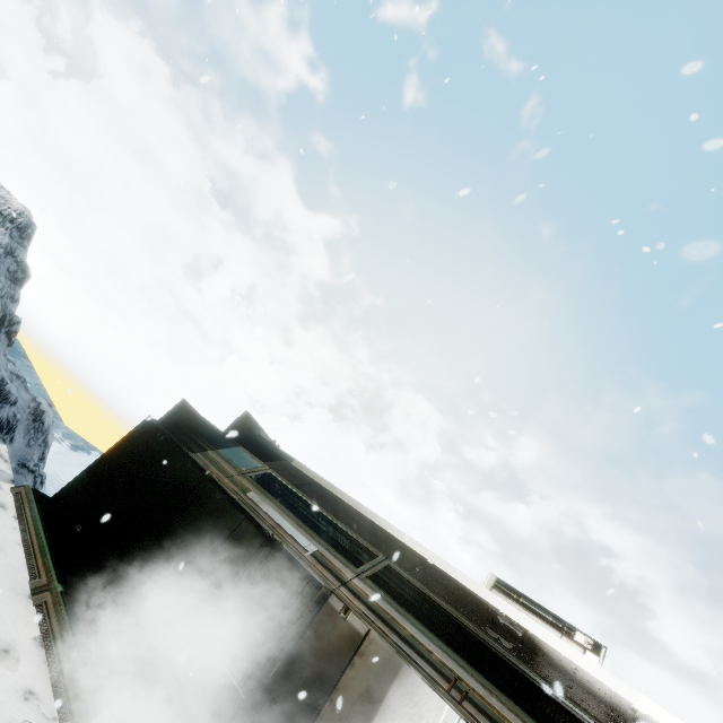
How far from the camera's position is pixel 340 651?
4621 millimetres

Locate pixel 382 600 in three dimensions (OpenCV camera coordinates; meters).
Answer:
(0.30, 3.47, 5.25)

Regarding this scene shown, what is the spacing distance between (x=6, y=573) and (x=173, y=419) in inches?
190

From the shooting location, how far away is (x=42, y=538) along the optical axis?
6766 mm

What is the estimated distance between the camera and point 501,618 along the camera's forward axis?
645 cm

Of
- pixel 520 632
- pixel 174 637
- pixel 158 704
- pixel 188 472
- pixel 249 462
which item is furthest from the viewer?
pixel 249 462

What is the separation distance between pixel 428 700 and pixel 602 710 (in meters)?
3.43

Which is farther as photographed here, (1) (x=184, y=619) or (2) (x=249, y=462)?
(2) (x=249, y=462)

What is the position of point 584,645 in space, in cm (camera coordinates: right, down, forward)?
(492, 627, 797)

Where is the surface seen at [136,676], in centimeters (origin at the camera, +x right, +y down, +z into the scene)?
(-313, 438, 503)

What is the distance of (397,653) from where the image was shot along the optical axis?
4402 millimetres

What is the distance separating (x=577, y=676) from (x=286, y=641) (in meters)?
4.49

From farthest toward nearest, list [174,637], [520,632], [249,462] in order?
[249,462], [520,632], [174,637]

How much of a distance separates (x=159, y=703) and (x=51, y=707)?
118 centimetres

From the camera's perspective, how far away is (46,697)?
4332mm

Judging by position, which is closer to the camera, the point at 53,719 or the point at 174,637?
the point at 53,719

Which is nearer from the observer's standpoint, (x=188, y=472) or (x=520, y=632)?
(x=520, y=632)

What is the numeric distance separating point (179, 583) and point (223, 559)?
30.8 inches

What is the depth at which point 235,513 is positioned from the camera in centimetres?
647

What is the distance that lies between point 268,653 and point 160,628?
6.33 ft

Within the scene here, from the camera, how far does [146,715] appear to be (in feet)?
15.2

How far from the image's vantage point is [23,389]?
1323 centimetres

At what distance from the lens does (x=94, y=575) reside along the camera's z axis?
256 inches
